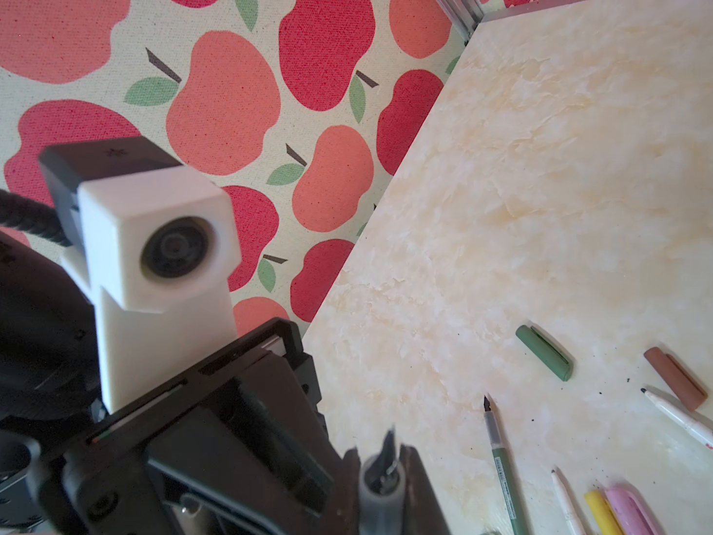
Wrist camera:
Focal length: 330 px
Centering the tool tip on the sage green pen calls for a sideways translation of 0.112 m to the right.
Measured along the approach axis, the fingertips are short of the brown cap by 0.100 m.
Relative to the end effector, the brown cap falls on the right.
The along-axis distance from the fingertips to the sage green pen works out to 0.128 m.
